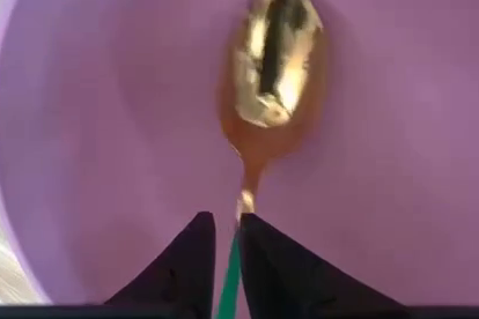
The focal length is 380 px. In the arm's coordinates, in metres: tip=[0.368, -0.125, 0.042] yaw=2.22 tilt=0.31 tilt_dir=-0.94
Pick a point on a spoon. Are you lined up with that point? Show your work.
Spoon: pixel (275, 58)
Going straight down, the gripper lands at: (245, 190)
Error right in the image ~ 0.007 m
Error up in the image ~ 0.046 m
Image right, in the arm's axes = (cos(yaw), sin(yaw)) = (cos(2.22), sin(2.22)) = (-0.605, 0.797)
Image up, in the arm's axes = (-sin(yaw), cos(yaw)) = (-0.797, -0.605)
Move = error right * image right + error up * image up = 0.007 * (-0.605, 0.797) + 0.046 * (-0.797, -0.605) = (-0.041, -0.022) m
Target = tip + move = (0.368, -0.125) + (-0.041, -0.022) = (0.327, -0.147) m
Length of the move = sqrt((-0.041)**2 + (-0.022)**2) = 0.047 m
Lined up (within 0.02 m)? 0.047 >= 0.02, so no
